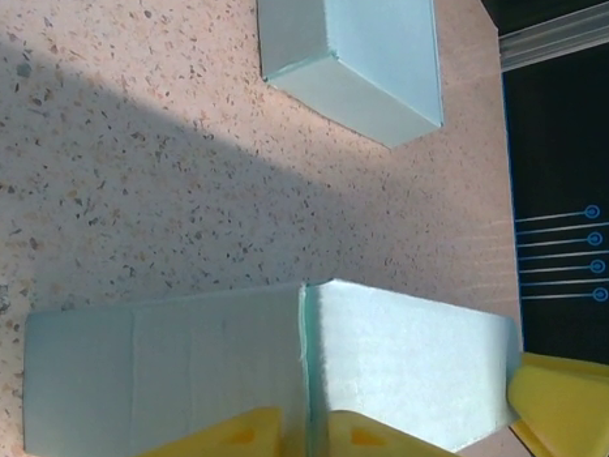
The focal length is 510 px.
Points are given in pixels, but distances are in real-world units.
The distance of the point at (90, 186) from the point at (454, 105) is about 17 inches.
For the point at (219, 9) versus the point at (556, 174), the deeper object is the point at (556, 174).
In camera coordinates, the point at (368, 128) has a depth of 13 inches.
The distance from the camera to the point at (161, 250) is 8 inches.
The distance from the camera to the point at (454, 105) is 21 inches.
